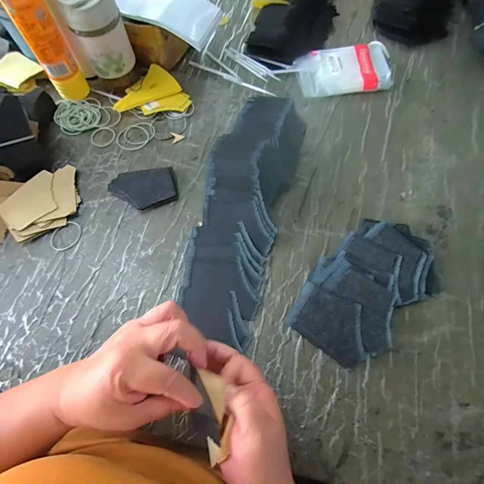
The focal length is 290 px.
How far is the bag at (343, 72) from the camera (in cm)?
55.9
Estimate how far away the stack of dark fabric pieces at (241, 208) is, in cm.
42.8
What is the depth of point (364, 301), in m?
0.391
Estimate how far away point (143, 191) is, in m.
0.458
